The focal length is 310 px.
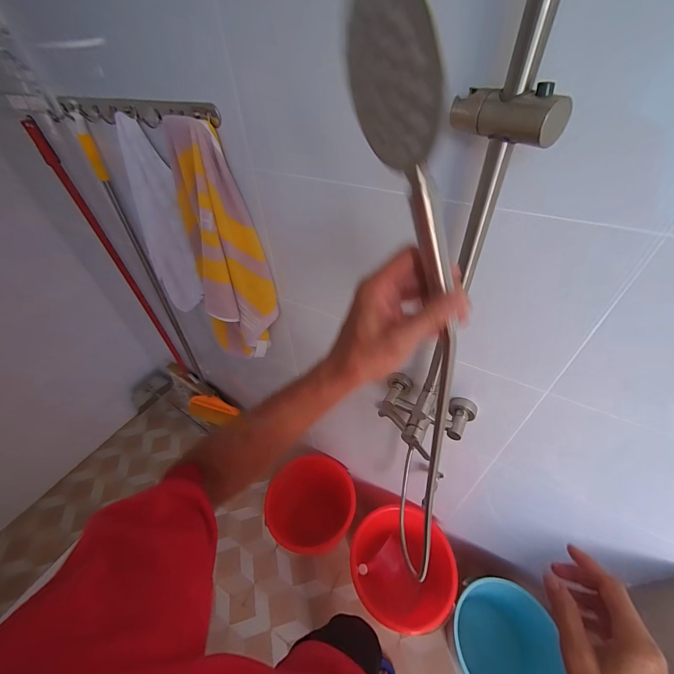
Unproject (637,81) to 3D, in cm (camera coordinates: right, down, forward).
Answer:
(112.4, -95.5, 114.8)

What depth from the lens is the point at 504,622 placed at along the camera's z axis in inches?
35.71

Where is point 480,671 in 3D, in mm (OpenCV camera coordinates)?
(410, 953, 875)

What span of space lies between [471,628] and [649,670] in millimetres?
914

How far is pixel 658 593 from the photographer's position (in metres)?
0.72

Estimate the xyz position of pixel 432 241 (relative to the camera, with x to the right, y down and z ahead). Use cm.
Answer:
(7.3, -7.3, 23.6)

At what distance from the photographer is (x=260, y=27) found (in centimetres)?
41.2

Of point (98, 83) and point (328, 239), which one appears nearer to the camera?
point (328, 239)

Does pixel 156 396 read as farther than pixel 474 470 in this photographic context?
Yes

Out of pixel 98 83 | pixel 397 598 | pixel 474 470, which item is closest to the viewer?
pixel 98 83

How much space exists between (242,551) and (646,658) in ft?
4.81

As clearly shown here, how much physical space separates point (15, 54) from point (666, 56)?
189.1 cm

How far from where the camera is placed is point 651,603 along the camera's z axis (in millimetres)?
751

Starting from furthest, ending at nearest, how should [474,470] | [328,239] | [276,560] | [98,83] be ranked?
[276,560], [474,470], [98,83], [328,239]

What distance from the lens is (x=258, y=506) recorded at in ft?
4.92

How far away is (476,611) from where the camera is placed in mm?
946

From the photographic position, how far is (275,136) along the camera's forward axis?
50.5 centimetres

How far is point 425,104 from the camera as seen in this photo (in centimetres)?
15.5

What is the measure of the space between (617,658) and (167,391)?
1.99m

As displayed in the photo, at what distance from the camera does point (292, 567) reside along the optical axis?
129.0 centimetres

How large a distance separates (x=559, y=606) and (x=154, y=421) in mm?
1975

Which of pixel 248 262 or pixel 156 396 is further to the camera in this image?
pixel 156 396

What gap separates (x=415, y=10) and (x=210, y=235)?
0.55 metres
